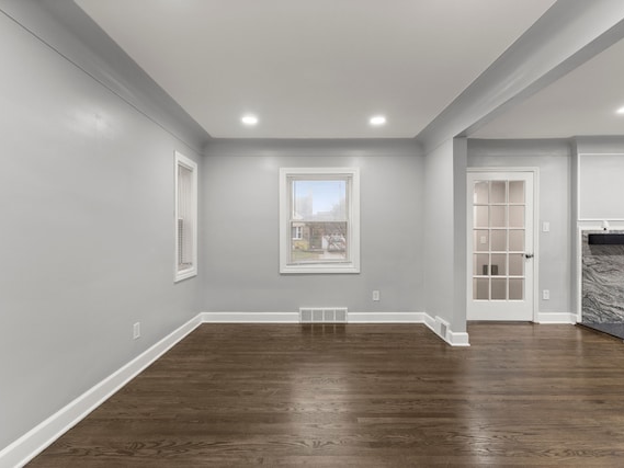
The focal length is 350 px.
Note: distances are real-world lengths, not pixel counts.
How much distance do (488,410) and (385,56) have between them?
2.59m

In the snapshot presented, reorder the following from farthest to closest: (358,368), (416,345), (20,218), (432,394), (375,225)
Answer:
(375,225), (416,345), (358,368), (432,394), (20,218)

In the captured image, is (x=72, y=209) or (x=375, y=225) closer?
(x=72, y=209)

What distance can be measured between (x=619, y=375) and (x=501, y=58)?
2867 millimetres

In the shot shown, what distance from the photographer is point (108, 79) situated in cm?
257

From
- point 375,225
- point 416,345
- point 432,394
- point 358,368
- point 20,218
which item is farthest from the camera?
point 375,225

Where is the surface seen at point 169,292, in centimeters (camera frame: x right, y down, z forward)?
(-152, 62, 371)

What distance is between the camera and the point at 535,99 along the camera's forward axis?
3.27m

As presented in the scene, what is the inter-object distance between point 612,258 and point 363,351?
12.3 feet

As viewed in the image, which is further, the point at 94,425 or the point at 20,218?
the point at 94,425

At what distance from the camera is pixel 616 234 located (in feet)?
15.0

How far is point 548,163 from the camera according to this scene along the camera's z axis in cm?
479

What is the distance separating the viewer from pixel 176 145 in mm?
3897

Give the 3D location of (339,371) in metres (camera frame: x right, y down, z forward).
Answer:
(0.24, 1.23, 3.11)

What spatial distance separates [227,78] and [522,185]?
13.7 ft

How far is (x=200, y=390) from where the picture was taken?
2.73 meters

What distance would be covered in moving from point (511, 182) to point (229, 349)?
428cm

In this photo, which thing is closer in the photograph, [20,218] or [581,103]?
[20,218]

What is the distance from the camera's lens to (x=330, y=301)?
4843 mm

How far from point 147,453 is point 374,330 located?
3012 mm

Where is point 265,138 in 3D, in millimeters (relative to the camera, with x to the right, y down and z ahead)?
(-620, -1280, 4669)

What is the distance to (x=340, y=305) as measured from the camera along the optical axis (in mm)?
4839

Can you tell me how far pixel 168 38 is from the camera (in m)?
2.22
